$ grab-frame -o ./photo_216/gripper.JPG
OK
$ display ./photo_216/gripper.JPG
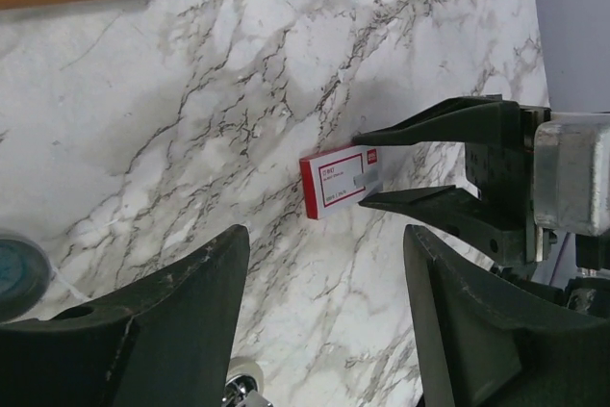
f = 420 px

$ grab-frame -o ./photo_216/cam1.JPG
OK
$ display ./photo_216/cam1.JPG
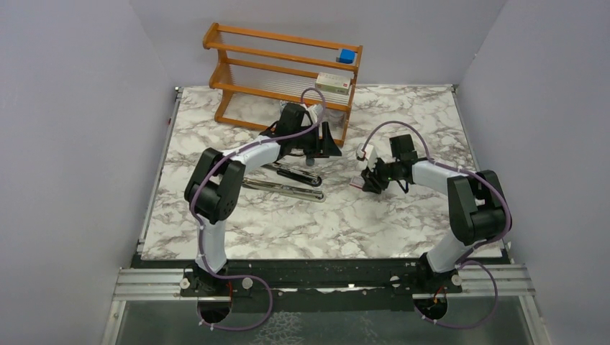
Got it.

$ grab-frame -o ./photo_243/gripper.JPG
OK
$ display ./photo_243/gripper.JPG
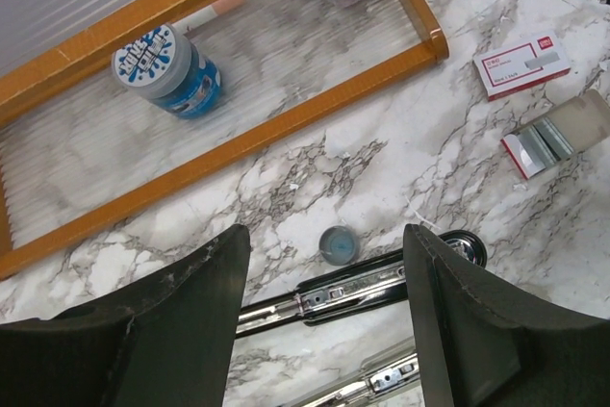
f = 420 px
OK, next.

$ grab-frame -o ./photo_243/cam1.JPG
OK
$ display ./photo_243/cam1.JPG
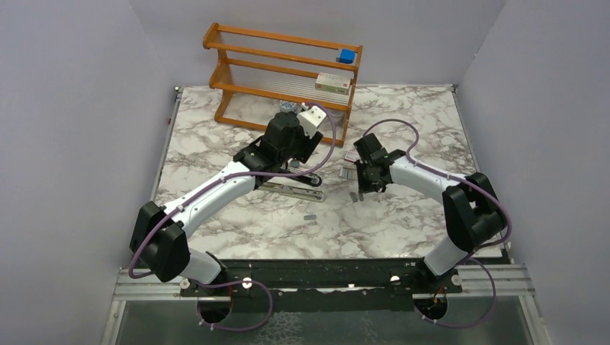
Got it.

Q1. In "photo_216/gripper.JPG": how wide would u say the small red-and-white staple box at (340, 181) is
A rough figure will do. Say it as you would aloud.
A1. four centimetres

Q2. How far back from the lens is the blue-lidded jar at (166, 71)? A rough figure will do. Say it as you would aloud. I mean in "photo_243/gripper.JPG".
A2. thirty-three centimetres

